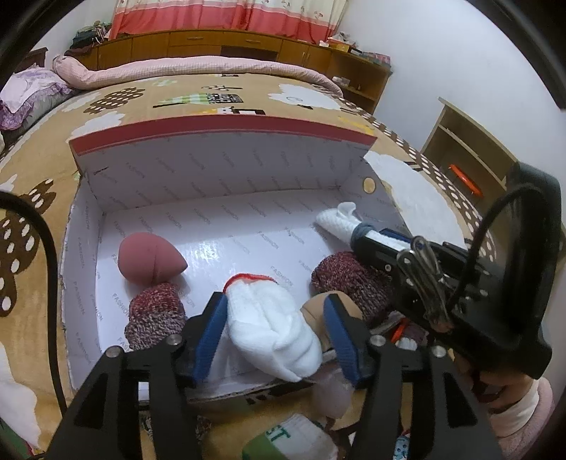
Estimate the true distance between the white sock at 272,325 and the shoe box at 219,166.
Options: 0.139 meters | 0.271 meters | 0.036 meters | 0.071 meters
0.139 meters
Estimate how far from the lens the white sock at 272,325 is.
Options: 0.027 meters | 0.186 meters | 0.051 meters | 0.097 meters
0.097 meters
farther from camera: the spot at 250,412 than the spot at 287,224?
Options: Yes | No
No
